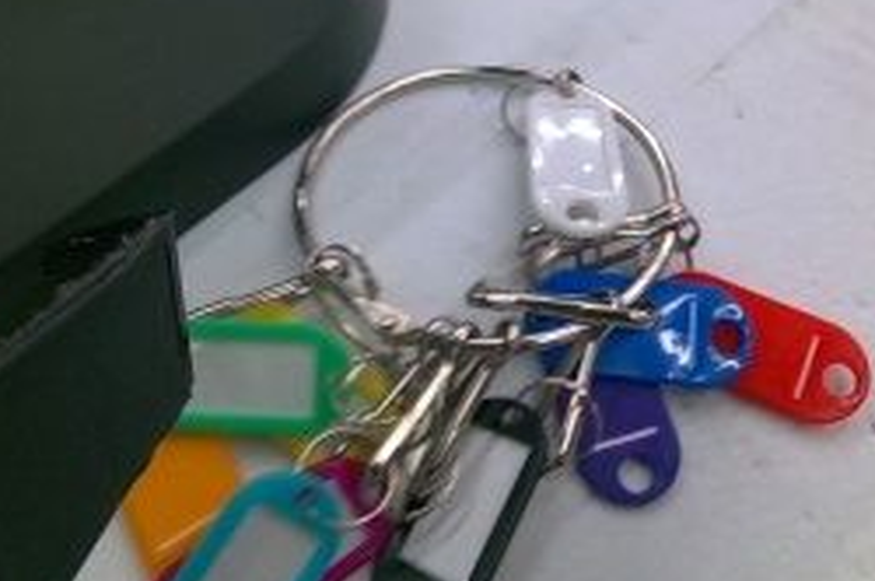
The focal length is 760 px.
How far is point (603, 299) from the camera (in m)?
0.157
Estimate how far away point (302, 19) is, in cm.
21.5
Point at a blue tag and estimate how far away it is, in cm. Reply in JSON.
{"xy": [691, 351], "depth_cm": 15.7}
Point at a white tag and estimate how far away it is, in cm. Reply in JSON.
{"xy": [579, 176], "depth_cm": 17.2}
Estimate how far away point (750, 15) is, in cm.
22.3
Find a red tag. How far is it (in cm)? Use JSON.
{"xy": [803, 376], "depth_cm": 15.9}
